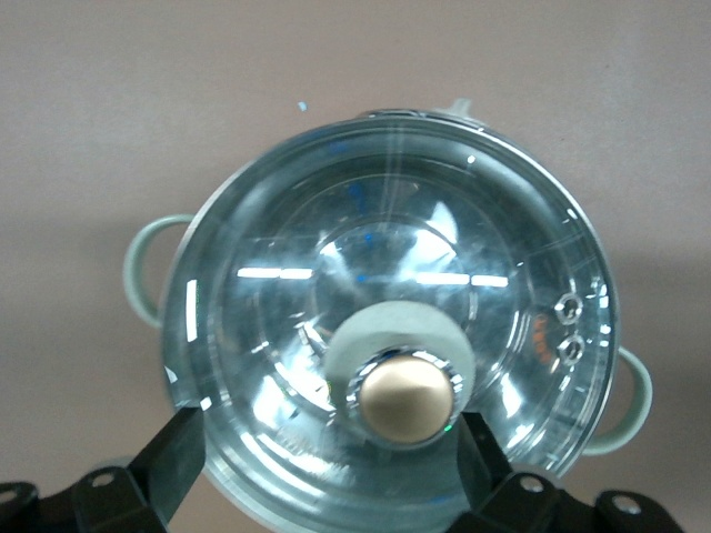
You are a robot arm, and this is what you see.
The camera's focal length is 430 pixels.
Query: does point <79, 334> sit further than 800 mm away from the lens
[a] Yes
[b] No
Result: b
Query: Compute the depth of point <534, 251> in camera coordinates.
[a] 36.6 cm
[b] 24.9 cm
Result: b
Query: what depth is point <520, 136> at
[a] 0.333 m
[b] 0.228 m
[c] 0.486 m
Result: a
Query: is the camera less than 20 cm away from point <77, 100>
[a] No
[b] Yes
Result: a
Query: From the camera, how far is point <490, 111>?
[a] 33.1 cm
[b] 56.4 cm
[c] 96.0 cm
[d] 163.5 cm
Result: a
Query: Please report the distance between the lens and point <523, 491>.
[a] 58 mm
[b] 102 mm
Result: b
